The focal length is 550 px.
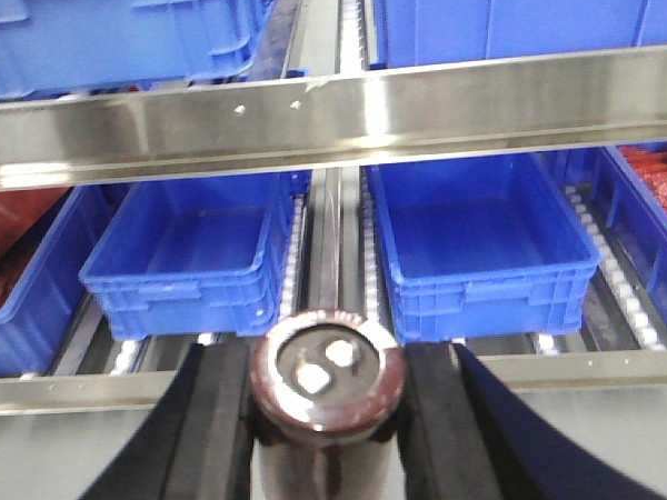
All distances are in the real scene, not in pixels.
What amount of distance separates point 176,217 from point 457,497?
1.298 m

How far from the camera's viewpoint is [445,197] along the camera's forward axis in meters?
1.274

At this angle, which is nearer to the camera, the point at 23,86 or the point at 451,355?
the point at 451,355

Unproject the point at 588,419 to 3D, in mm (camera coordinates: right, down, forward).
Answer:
(560, 373, 1233)

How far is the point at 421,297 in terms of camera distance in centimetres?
92.4

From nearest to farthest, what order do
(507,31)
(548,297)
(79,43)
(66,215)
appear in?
(507,31) → (79,43) → (548,297) → (66,215)

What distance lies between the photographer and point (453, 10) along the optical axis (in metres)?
0.501

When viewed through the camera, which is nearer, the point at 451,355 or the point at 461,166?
the point at 451,355

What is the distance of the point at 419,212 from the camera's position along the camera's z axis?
1.271 metres

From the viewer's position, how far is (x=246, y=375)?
0.099 meters

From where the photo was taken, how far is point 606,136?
1.853 feet

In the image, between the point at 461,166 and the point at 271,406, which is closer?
the point at 271,406

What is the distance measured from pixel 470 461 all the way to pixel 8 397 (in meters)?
1.148

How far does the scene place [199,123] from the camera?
0.557 meters

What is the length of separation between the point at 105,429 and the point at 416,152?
3.593 feet

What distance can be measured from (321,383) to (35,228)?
1.217m

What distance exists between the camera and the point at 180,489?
74 millimetres

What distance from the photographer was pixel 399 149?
575mm

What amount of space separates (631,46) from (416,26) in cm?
20.9

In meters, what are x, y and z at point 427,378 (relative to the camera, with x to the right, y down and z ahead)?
(0.017, 0.023, 0.099)

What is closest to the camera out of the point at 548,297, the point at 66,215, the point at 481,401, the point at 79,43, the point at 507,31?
the point at 481,401

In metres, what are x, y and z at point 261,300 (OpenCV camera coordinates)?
(-0.130, 0.091, 0.992)

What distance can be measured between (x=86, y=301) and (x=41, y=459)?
15.47 inches
